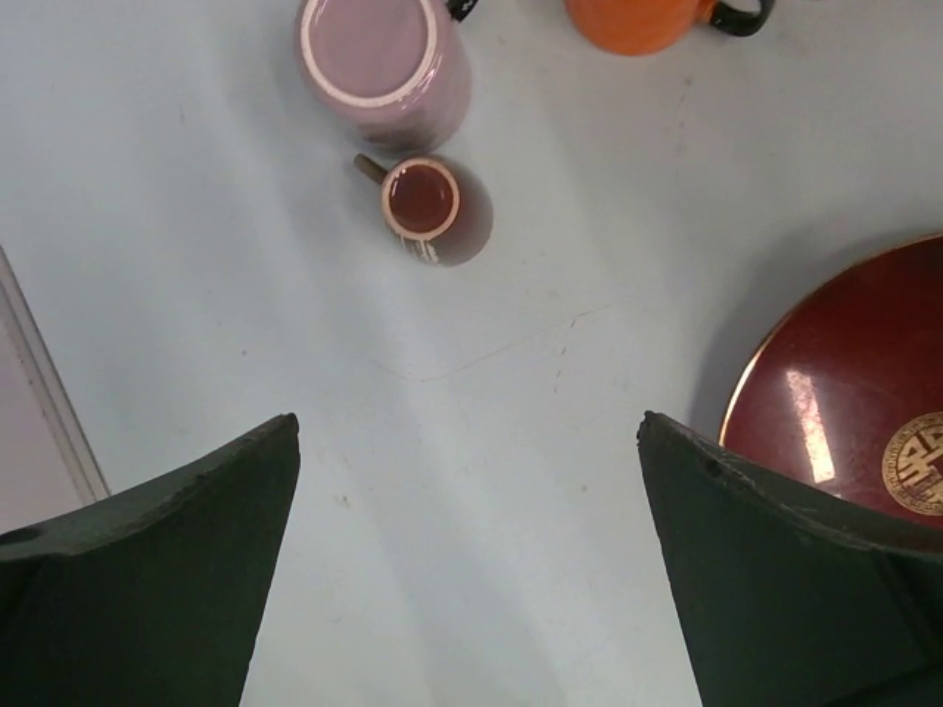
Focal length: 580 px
<question>how far in front of the tool tip is the orange mug at column 616, row 25, along the approach</question>
<answer>26.3 cm</answer>
<question>How far do I need to slide sideways to line up with the black handle at column 738, row 28?</question>
<answer>15.9 cm right</answer>
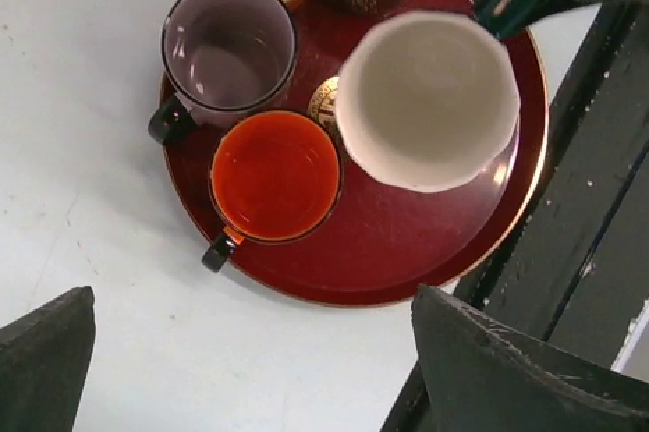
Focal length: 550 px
<question>how far in front of the tool tip is the black handle at column 173, row 124, along the approach</question>
<answer>21.4 cm</answer>
<question>How far do I need to slide sideways to line up with the black handle at column 173, row 124?</question>
<answer>5.6 cm left</answer>
